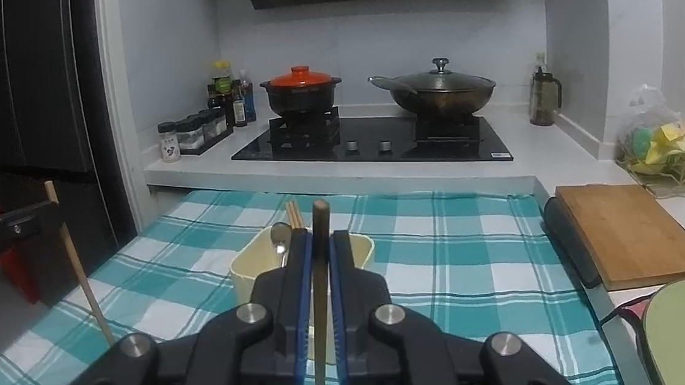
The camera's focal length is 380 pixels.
Along the image's vertical axis, the wooden cutting board at (624, 236) is displaced from the red-lidded pot at (301, 93) in this direction: down.
The horizontal direction the red-lidded pot at (301, 93) must move in the image to reach the wooden cutting board at (624, 236) is right.
toward the red-lidded pot at (301, 93), the camera-relative depth direction for the wooden cutting board at (624, 236): farther
